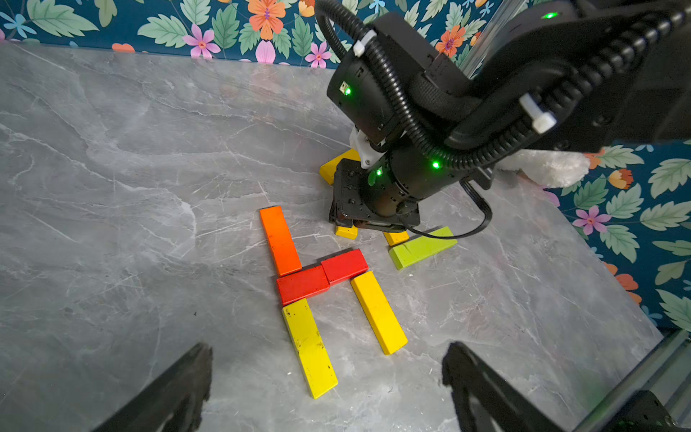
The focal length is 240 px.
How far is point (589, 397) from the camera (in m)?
0.339
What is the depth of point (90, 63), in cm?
38.0
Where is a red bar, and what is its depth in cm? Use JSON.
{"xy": [346, 266], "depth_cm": 31.6}
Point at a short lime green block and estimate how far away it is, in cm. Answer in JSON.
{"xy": [406, 254], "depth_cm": 35.3}
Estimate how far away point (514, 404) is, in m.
0.064
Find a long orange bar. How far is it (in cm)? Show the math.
Pixel: (281, 245)
Edge pixels: (269, 208), (291, 272)
Apparent size = sqrt((291 - 269)**2 + (272 - 208)**2) = 68 px
Physical size ~ 8.8 cm
Distance from the camera = focal length * physical size / apparent size = 240 * 8.8 / 68 = 31.1 cm
